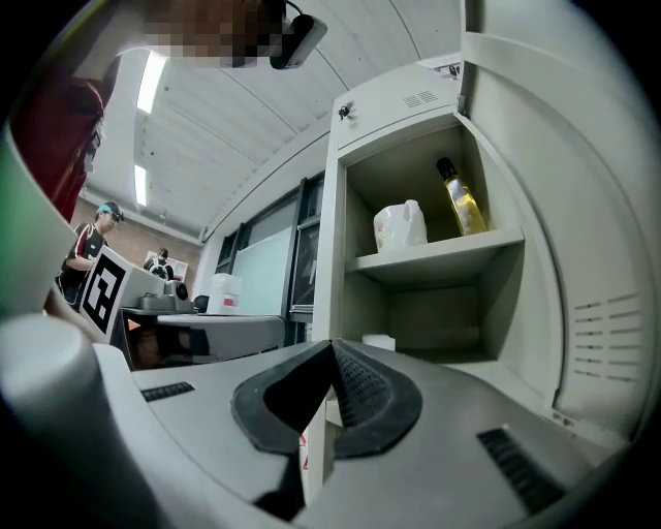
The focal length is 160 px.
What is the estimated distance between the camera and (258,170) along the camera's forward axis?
1946mm

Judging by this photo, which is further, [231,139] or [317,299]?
[231,139]

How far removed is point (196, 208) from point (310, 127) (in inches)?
114.87

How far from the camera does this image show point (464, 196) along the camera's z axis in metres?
0.21

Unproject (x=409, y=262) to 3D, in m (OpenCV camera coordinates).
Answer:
(0.118, 0.000, 0.220)

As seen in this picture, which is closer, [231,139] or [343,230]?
[343,230]

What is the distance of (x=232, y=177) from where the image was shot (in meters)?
2.02

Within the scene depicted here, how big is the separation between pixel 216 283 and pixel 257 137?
173.3 centimetres

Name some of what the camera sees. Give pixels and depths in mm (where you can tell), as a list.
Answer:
- white patterned mug (400, 225): 242 mm
- locker door (563, 206)
- open locker (336, 206): 254 mm
- yellow oil bottle (461, 199): 213 mm

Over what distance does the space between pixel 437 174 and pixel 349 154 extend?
21.2cm

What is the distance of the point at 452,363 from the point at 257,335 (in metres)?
0.40

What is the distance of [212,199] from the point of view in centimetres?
245.5

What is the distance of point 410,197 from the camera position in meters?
0.38

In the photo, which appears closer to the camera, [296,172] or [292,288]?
[292,288]

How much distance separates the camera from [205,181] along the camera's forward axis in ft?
6.56

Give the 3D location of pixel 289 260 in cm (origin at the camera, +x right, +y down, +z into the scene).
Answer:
(-38.5, -2.2, 140.4)

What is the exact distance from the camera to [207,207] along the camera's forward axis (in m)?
2.64

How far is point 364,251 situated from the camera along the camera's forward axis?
0.35 meters
